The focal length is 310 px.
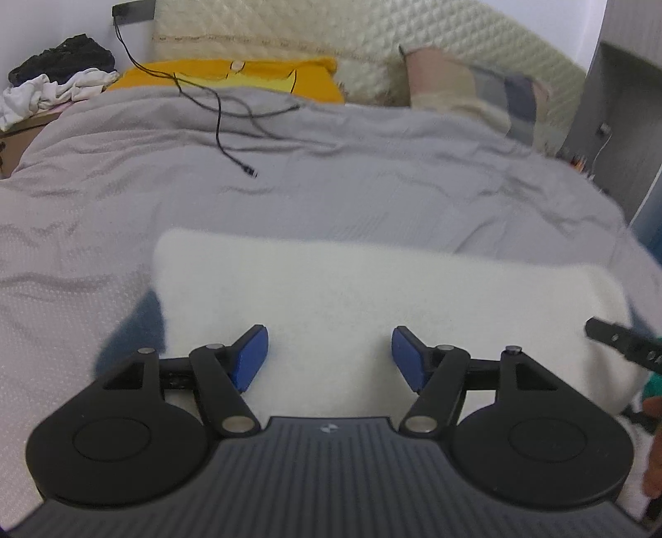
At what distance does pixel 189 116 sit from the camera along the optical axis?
44.3 cm

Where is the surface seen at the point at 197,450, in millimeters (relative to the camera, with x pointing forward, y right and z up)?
(50, -26, -36)

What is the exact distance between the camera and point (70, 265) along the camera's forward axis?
0.211 metres

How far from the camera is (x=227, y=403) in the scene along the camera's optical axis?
0.069 m

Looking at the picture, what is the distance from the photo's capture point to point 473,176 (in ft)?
1.777

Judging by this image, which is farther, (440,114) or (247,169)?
(440,114)

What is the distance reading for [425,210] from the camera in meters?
0.428

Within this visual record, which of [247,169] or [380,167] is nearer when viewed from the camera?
[247,169]

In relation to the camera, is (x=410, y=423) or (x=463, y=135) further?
(x=463, y=135)

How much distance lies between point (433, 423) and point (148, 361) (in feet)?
0.271

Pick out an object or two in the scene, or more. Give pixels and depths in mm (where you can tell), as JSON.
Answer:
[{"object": "fluffy white garment", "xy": [372, 290]}, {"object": "gray bed cover", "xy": [331, 174], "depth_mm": 456}]

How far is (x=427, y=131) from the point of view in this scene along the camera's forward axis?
2.024 feet

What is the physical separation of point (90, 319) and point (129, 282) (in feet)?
0.160

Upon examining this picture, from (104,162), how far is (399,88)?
3.013 feet

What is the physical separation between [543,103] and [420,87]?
62.0cm

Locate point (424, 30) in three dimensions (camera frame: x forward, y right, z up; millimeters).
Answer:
(764, 312, 788)

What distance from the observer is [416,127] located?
61.2 centimetres

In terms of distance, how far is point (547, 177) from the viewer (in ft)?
2.300
